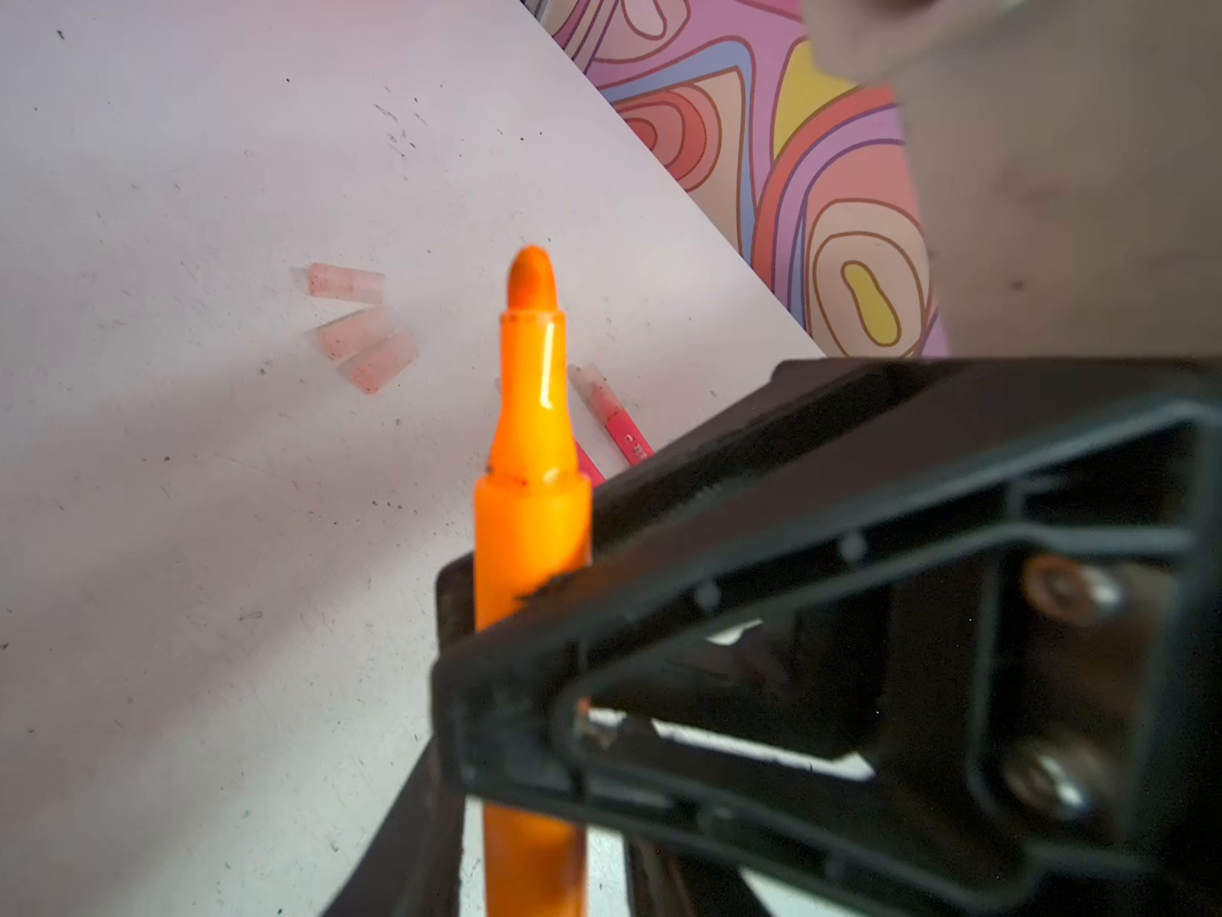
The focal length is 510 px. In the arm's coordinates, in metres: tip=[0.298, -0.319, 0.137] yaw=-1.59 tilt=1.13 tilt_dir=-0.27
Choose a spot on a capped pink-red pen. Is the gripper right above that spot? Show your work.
Capped pink-red pen: pixel (614, 412)
Where the gripper would land: (375, 789)
Gap right in the picture ≈ 0.111 m
Gap up in the picture ≈ 0.188 m
Picture right, in the arm's axes = (cos(yaw), sin(yaw)) = (cos(-1.59), sin(-1.59)) = (-0.019, -1.000)
Picture up, in the arm's axes = (-sin(yaw), cos(yaw)) = (1.000, -0.019)
Move = gap right × picture right + gap up × picture up = 0.111 × (-0.019, -1.000) + 0.188 × (1.000, -0.019) = (0.186, -0.115) m
Target = tip + move = (0.298, -0.319) + (0.186, -0.115) = (0.484, -0.434) m
Length of the move = √(0.186² + (-0.115)²) = 0.219 m
Lined up (within 0.02 m)? 0.219 ≥ 0.02, so no
